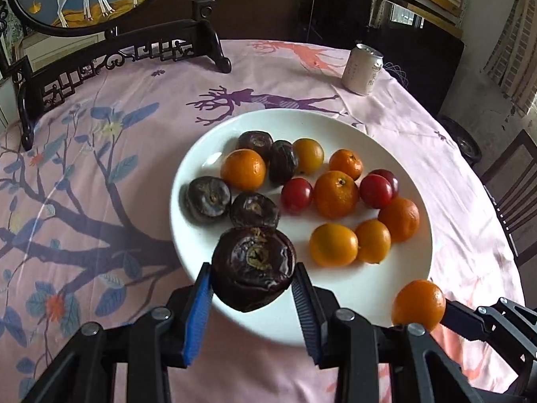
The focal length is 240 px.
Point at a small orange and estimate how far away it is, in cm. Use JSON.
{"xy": [244, 166], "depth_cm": 20.9}
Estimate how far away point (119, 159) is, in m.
0.253
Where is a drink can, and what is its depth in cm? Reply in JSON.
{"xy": [365, 62], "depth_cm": 34.4}
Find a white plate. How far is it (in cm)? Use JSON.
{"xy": [365, 288], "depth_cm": 19.2}
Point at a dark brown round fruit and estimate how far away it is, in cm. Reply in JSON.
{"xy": [252, 261], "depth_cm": 11.1}
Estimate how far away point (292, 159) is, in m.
0.219
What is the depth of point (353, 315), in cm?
7.6
